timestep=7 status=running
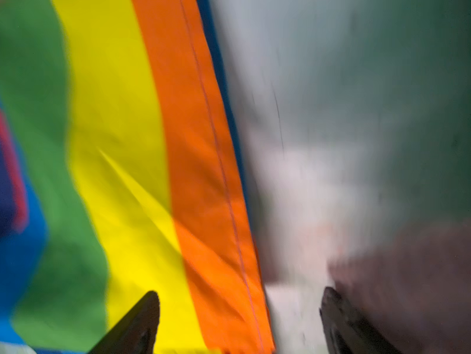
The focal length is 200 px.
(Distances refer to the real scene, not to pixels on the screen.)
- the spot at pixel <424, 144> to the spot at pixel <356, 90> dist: 2.0 in
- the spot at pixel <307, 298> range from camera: 6.4 in
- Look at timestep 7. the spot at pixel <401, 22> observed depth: 4.6 in
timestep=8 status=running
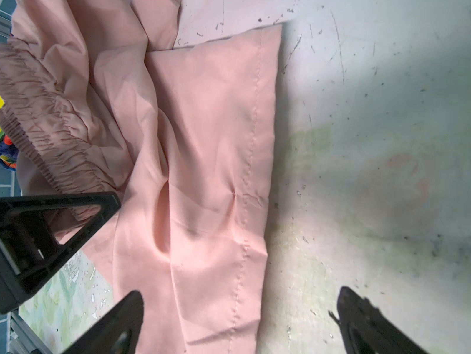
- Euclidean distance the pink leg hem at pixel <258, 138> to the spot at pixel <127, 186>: 5.3 in
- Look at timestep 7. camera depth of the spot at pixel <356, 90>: 5.0 in
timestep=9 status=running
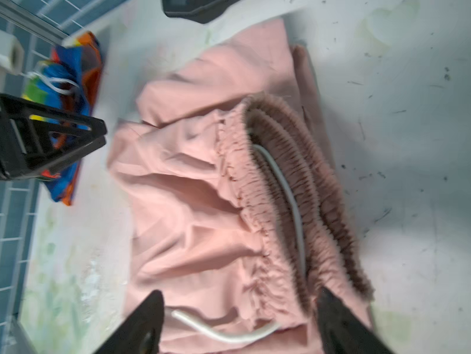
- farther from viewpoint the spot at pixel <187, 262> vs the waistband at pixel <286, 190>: The spot at pixel <187, 262>
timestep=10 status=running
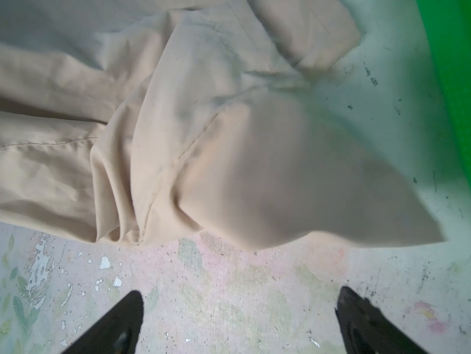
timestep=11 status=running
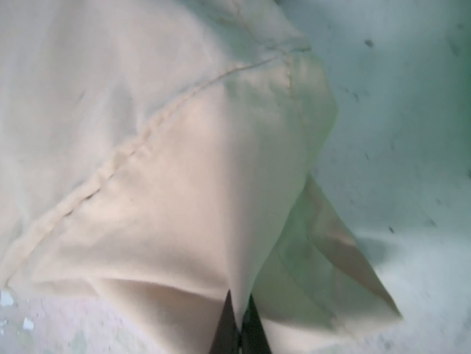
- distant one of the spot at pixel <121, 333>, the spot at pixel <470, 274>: The spot at pixel <121, 333>
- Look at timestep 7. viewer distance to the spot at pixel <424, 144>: 4.8 in
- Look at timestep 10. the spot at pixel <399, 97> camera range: 7.9 in
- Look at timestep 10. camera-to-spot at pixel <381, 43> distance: 8.4 in
